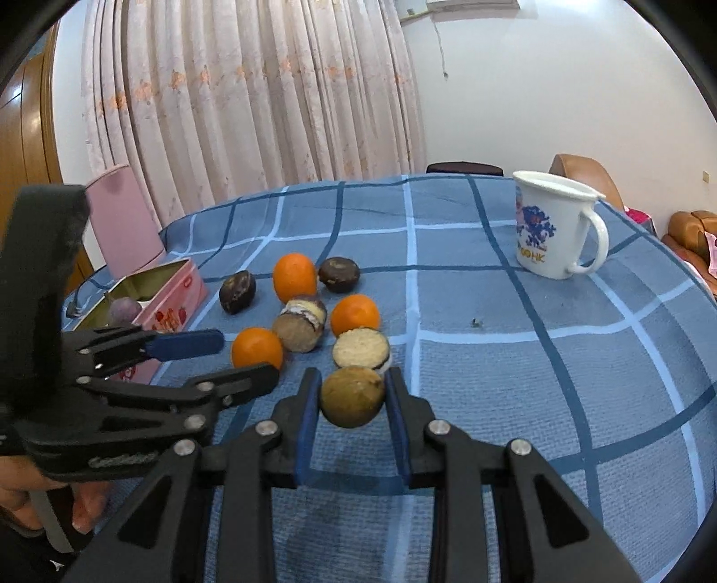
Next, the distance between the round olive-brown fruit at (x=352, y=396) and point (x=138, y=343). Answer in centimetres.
Approximately 13.7 centimetres

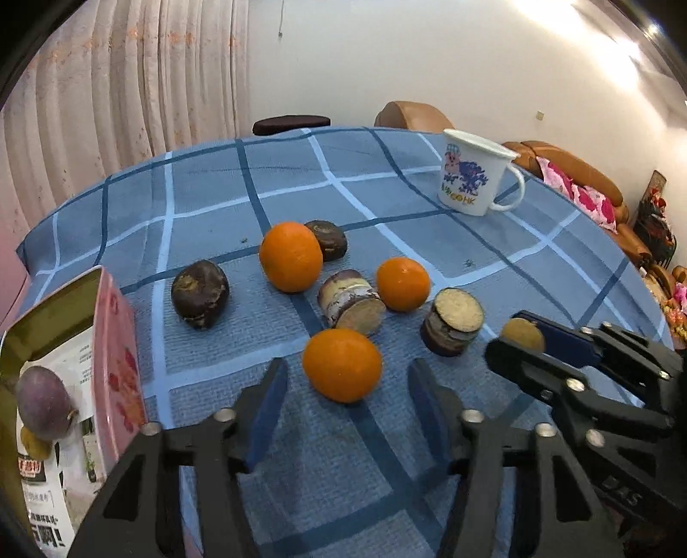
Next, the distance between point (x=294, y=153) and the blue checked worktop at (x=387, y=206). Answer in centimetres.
Approximately 15.5 centimetres

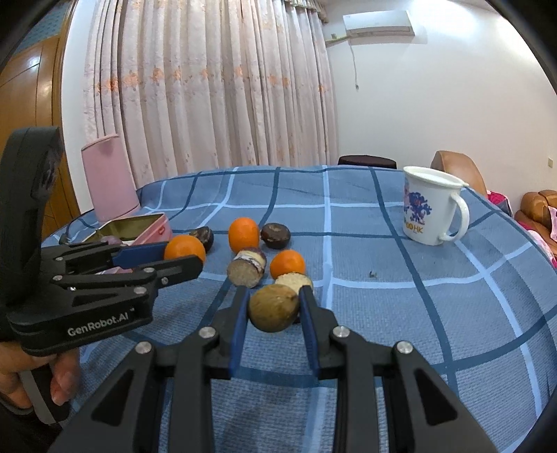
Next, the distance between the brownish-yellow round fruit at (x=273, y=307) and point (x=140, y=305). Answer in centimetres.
Approximately 6.6 centimetres

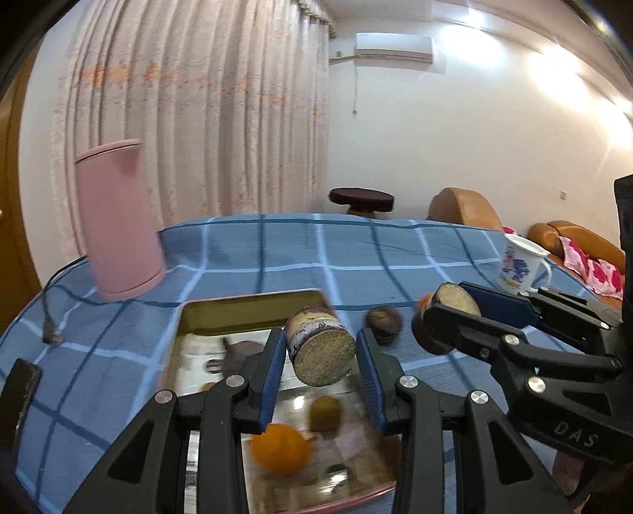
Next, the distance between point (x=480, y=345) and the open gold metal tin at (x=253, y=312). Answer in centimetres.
Approximately 21.4 centimetres

